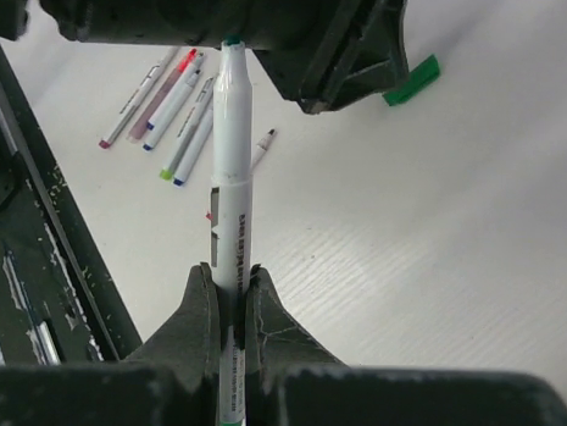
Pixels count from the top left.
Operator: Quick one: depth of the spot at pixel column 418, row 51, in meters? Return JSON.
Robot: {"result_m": 0.341}
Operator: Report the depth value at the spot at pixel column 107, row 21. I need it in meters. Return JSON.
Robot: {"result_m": 0.177}
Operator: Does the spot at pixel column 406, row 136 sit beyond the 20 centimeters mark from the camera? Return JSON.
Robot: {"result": true}
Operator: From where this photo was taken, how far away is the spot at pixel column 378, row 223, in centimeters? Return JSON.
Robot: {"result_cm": 32.5}
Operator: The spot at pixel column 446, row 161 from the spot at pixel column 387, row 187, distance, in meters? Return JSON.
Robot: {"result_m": 0.041}
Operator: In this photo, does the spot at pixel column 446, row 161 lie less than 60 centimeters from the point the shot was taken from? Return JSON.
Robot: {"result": true}
